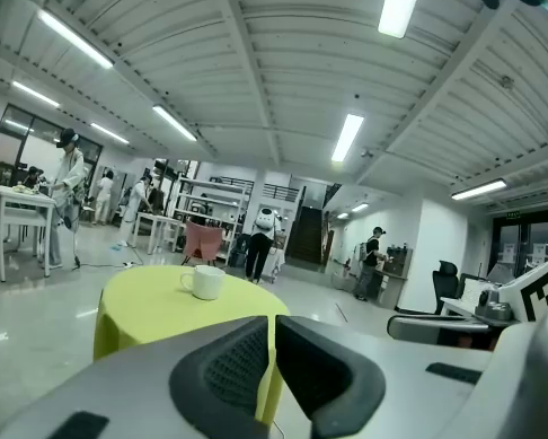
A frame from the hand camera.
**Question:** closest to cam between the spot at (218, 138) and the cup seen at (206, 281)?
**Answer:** The cup seen at (206, 281) is closest.

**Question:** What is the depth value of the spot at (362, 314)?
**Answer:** About 2.62 m.

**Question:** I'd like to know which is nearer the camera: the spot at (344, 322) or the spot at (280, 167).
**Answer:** Closer: the spot at (344, 322)

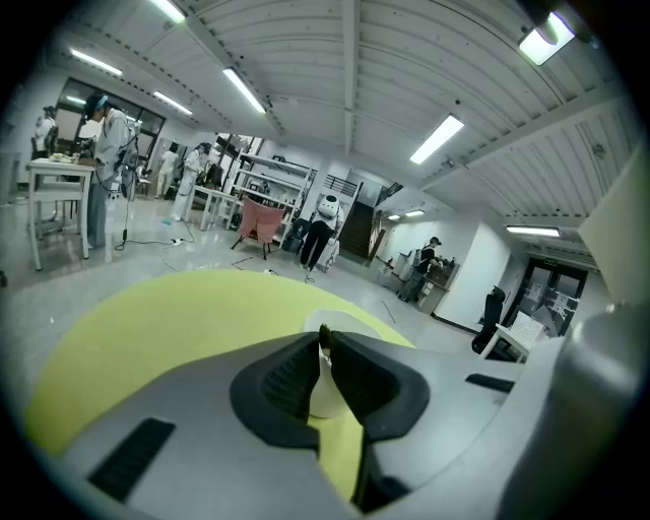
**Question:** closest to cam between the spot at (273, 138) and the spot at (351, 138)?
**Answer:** The spot at (351, 138) is closest.

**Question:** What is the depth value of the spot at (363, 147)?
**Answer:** About 3.33 m.

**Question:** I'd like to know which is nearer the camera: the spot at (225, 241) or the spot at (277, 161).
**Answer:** Closer: the spot at (225, 241)

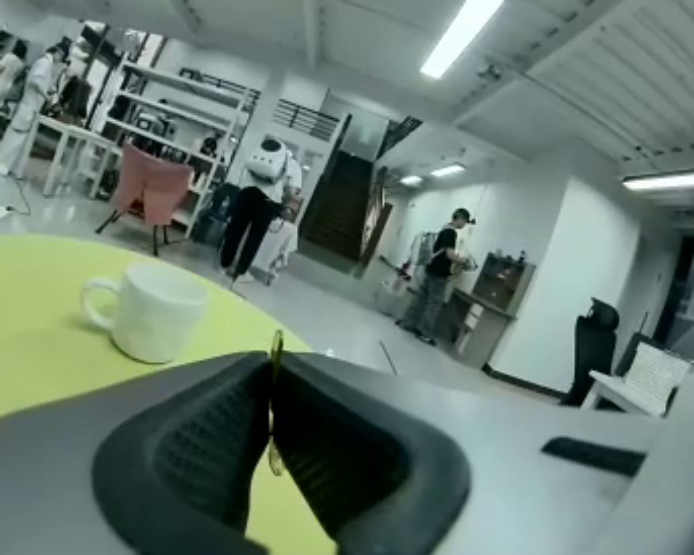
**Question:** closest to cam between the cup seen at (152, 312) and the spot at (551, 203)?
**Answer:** The cup seen at (152, 312) is closest.

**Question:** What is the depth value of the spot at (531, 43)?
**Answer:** About 2.20 m.

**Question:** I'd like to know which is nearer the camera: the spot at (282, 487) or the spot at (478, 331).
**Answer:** Closer: the spot at (282, 487)

